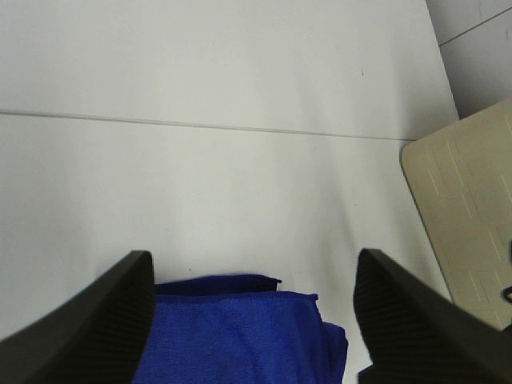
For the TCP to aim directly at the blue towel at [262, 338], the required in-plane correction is 0.8cm to the right and 14.9cm down.
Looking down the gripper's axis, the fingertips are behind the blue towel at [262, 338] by 13.4cm.
